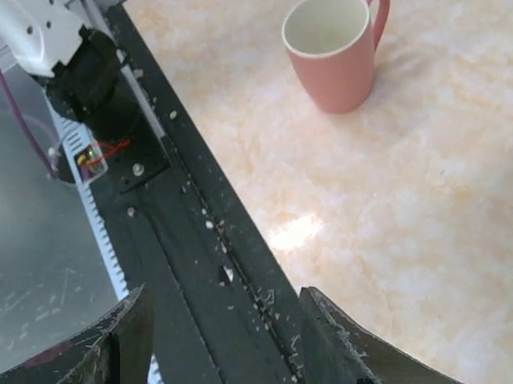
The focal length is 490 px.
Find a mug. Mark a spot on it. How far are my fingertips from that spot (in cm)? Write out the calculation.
Where the fingertips would meet: pixel (226, 296), depth ≈ 14.9 cm
Mug: pixel (330, 30), depth ≈ 49.2 cm
Forward = object depth - fingertip depth = 49.2 - 14.9 = 34.3 cm
Right of the fingertips ≈ 9.5 cm
Down from the fingertips ≈ -22.1 cm
Straight-line distance = sqrt(forward^2 + right^2 + down^2) = sqrt(34.3^2 + 9.5^2 + (-22.1)^2) = 41.9 cm
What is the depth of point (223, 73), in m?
0.610
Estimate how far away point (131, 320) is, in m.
0.114
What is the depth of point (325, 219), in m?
0.484
